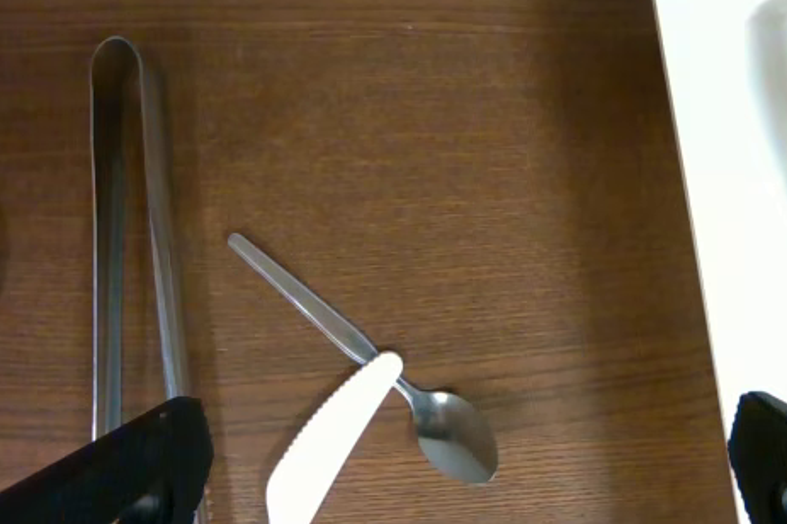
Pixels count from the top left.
Query: Going to the knife near <328, 449> and then back again, does the gripper move rightward first, in the camera's view?
Result: No
Query: In the camera view, which side of the knife near <328, 449>, right or left, faces toward the gripper?
Result: Right
